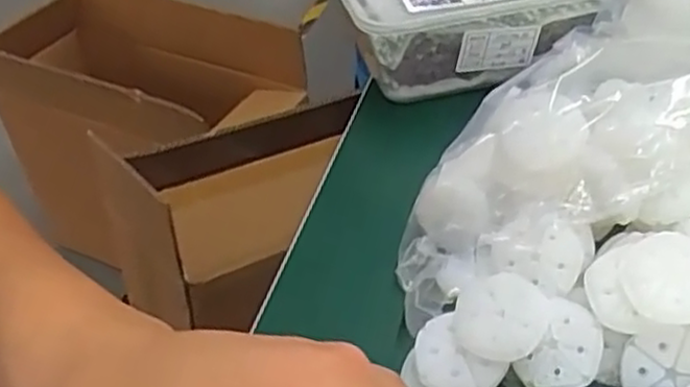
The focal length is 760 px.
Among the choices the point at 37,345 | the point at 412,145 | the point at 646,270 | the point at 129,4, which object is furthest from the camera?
the point at 129,4

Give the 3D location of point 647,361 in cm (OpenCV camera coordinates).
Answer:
(12.1, 6.7, 29.3)

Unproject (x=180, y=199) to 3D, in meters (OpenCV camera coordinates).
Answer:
(-0.168, 0.007, 0.792)

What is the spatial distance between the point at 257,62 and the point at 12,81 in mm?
372

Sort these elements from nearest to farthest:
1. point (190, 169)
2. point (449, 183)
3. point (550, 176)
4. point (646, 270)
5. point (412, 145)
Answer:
point (646, 270) < point (550, 176) < point (449, 183) < point (412, 145) < point (190, 169)

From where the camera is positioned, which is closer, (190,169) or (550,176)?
(550,176)

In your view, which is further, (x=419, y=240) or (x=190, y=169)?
(x=190, y=169)

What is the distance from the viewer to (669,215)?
312 millimetres

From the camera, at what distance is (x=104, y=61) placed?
149.6 cm

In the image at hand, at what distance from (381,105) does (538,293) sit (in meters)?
0.20

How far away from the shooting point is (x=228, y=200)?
0.84m

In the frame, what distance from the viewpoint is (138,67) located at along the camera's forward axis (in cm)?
143.6

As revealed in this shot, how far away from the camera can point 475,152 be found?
0.35 metres

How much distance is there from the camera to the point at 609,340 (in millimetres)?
303

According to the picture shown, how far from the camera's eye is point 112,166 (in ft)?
2.77

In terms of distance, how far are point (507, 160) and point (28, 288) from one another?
0.673 feet

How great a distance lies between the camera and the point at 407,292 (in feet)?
1.14

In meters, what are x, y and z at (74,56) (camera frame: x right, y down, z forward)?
(-0.529, -0.268, 1.544)

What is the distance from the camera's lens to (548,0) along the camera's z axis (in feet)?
1.45

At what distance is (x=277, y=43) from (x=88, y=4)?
0.42 m

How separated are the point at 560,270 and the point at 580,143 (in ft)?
0.18

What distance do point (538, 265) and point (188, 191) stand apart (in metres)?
0.54

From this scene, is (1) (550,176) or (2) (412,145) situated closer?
(1) (550,176)
